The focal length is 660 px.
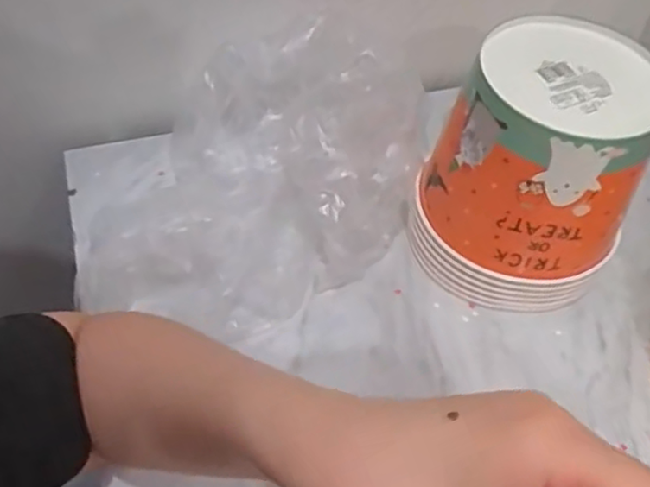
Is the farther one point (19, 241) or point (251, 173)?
point (19, 241)

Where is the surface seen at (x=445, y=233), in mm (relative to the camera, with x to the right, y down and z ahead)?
(93, -8, 505)

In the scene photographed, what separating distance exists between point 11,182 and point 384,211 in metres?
0.373

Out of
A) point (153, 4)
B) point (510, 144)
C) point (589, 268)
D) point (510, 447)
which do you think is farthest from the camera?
point (153, 4)

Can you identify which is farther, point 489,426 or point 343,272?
point 343,272

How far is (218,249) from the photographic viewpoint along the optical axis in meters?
0.505

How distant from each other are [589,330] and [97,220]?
0.407 metres

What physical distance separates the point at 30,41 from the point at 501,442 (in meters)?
0.493

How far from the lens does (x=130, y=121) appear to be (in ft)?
1.996

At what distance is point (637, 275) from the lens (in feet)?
1.795

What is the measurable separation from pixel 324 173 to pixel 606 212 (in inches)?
7.88

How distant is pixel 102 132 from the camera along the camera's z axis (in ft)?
2.010

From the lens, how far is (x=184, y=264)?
50.5 centimetres

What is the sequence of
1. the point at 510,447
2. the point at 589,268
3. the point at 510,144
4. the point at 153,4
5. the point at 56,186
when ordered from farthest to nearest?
the point at 56,186 > the point at 153,4 > the point at 589,268 > the point at 510,144 > the point at 510,447

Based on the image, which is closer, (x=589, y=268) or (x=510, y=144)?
(x=510, y=144)

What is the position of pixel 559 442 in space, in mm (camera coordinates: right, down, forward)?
(73, 62, 204)

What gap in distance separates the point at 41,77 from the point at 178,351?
344 millimetres

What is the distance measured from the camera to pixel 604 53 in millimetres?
456

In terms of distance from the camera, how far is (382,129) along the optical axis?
0.487m

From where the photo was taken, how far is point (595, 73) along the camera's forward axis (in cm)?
44.9

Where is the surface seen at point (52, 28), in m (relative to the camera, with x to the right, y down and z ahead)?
(-0.220, -0.174, 0.534)

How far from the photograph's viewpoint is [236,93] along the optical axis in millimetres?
557

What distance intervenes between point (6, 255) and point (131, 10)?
1.032 feet
